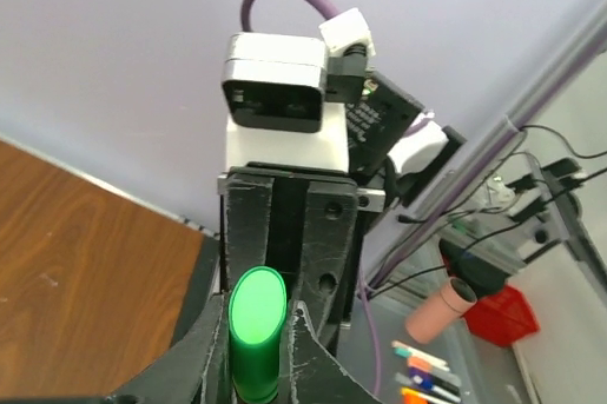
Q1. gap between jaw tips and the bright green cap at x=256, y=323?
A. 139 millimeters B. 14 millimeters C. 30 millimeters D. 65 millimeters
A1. C

